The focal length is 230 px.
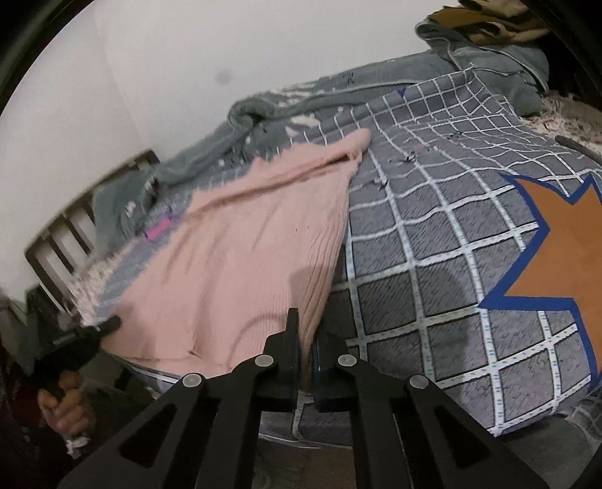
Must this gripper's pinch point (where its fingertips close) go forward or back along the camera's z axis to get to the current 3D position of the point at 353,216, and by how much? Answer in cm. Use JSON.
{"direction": "forward", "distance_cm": 6.5}

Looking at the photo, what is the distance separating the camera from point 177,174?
0.65m

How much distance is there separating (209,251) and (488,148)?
358mm

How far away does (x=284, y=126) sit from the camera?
53.5 cm

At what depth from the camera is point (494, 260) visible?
0.363ft

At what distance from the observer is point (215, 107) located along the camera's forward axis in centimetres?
88.4

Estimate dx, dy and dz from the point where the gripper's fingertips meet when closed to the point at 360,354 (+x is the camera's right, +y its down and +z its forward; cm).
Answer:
(3.2, 2.3, 0.1)

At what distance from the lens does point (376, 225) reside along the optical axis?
0.571 ft

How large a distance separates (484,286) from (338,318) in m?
0.10

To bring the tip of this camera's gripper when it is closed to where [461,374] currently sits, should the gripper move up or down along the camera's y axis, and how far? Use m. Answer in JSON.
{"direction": "down", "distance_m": 0.027}

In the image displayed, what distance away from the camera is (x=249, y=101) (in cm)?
53.8

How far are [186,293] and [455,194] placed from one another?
0.26 meters

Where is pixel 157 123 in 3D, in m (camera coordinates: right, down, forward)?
(-0.846, -0.758, 0.958)

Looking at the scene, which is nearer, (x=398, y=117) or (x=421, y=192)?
(x=421, y=192)

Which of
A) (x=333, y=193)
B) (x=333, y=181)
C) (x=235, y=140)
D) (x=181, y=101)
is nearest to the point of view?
(x=333, y=193)

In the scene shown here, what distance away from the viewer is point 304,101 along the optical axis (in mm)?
514

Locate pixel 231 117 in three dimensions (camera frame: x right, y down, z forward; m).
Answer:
(-0.222, -0.415, 0.578)

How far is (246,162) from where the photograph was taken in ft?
1.96

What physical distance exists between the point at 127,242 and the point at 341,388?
1003 mm

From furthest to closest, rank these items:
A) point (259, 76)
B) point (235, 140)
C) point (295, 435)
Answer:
point (259, 76) > point (235, 140) > point (295, 435)

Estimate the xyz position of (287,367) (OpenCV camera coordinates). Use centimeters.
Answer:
(-0.7, 4.0, 7.6)

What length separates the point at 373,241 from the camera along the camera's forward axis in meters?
0.17

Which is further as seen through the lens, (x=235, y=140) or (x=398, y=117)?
(x=235, y=140)

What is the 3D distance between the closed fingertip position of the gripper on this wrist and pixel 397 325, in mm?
53

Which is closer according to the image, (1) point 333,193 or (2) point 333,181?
(1) point 333,193

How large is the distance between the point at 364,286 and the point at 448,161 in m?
0.17

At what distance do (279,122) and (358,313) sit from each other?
1.869 feet
